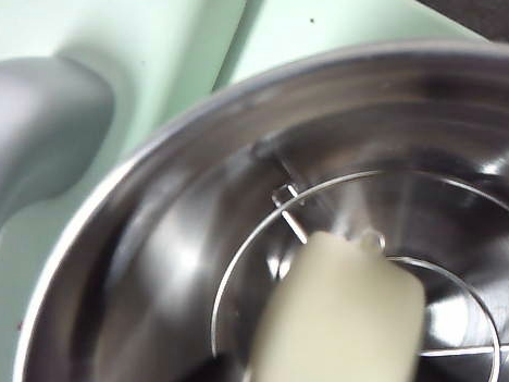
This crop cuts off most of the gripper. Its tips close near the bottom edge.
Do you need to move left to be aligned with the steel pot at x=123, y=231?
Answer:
yes
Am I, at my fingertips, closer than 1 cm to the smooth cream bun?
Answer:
no
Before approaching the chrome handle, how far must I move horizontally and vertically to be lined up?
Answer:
left 6.5 cm; up 5.7 cm
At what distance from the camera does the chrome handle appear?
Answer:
10.9 cm
